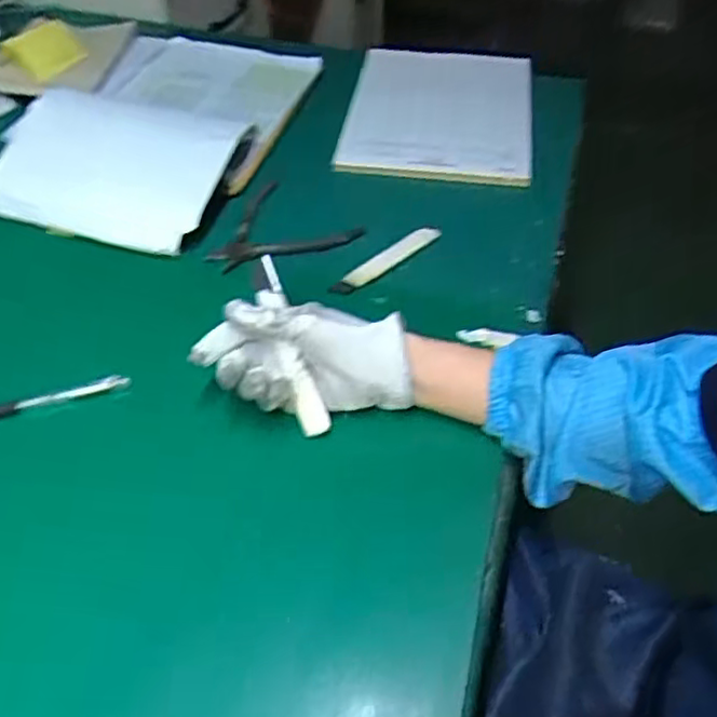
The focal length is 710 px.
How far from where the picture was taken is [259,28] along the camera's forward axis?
1.41m

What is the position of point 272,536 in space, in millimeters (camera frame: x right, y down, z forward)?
(-63, 130, 521)

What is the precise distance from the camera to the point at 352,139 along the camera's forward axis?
2.456ft

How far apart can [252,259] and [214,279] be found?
40 mm

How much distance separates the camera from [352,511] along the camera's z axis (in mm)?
523

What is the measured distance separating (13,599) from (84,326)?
0.32 metres

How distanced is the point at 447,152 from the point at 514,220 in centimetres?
11.7

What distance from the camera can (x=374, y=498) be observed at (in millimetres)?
523

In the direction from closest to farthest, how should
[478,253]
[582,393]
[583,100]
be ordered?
1. [582,393]
2. [478,253]
3. [583,100]

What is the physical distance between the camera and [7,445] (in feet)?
1.72

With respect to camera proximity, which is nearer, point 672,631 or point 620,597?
point 672,631

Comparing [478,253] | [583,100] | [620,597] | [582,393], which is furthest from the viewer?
[583,100]

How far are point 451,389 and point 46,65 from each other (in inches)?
28.63

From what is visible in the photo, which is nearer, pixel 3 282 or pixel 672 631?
pixel 672 631

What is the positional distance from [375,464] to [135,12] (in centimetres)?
106.6

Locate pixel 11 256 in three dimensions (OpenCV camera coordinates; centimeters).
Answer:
(-34.6, -10.2, 70.9)

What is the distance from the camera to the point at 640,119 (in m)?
0.86

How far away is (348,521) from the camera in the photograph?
20.57 inches

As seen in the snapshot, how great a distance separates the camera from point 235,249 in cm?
66.6

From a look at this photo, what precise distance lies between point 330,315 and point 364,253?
154 millimetres

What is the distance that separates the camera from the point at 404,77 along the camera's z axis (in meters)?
0.85

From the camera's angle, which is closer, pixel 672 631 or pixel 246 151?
pixel 672 631

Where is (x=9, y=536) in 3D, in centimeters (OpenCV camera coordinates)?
(-25.3, 12.9, 51.5)
